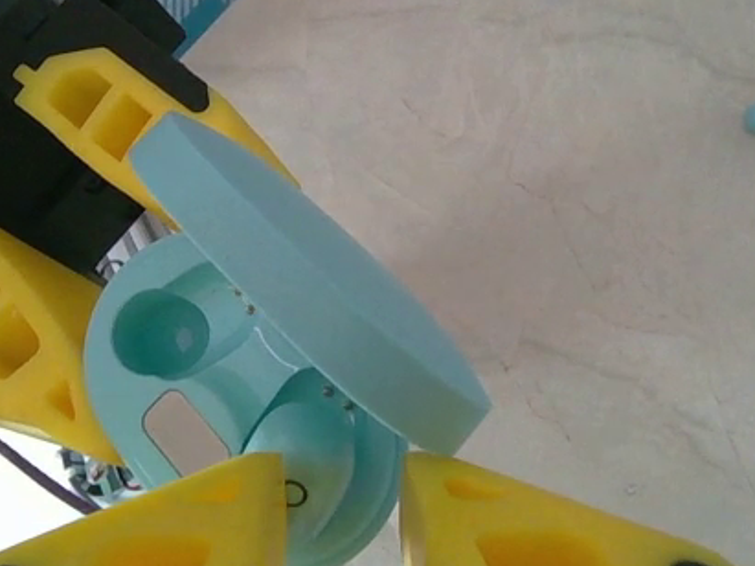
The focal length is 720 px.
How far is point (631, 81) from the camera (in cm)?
43.5
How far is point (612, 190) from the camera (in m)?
0.418
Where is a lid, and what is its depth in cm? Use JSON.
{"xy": [315, 283], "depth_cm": 8.2}
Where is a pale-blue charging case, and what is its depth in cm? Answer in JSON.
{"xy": [214, 375], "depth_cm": 11.2}
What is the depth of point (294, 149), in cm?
56.2
